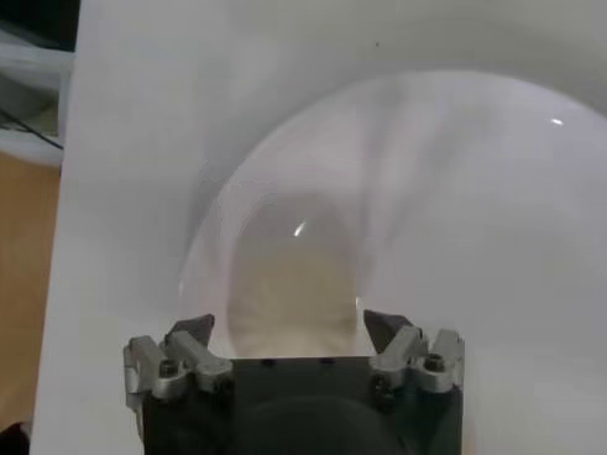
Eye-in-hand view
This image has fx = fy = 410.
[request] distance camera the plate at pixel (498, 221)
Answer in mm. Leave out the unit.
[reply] 261
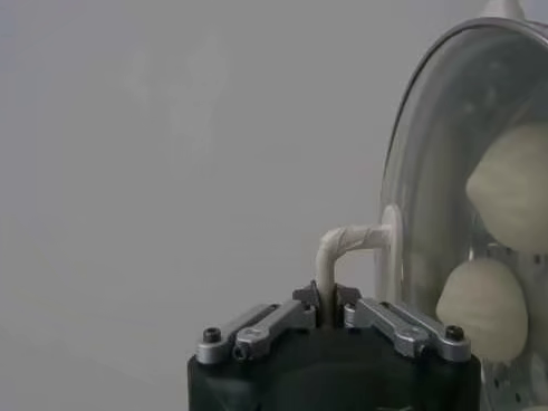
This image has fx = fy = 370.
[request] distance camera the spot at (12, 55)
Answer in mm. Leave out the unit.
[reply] 538
